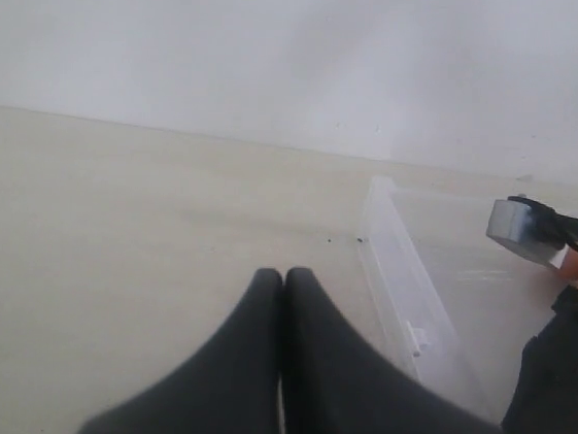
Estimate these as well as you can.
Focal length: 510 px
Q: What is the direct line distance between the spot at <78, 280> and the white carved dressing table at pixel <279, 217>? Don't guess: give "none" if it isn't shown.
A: none
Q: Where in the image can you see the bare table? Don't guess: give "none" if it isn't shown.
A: <116, 223>
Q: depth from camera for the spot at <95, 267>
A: 15.3 inches
